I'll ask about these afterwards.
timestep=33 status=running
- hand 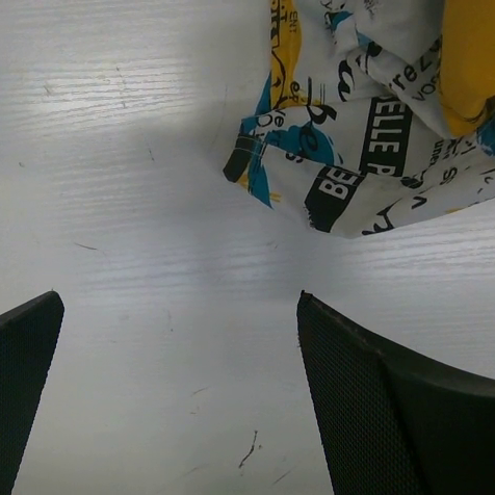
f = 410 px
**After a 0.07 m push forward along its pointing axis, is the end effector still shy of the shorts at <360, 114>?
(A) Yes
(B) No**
(A)

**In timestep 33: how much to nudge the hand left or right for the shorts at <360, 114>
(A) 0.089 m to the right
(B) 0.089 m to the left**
(A)

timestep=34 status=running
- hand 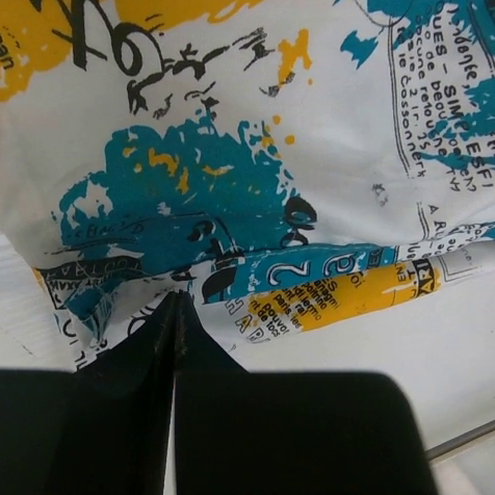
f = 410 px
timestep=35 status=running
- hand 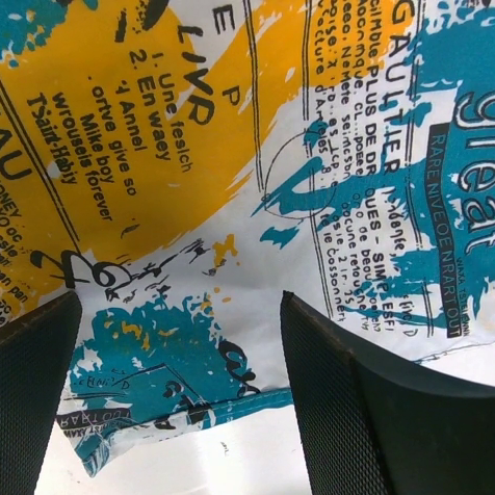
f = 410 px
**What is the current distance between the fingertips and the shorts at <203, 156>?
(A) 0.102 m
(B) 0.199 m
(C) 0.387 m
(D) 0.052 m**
(D)

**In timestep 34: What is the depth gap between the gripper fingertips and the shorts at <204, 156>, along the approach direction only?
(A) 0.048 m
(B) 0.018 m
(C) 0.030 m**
(B)

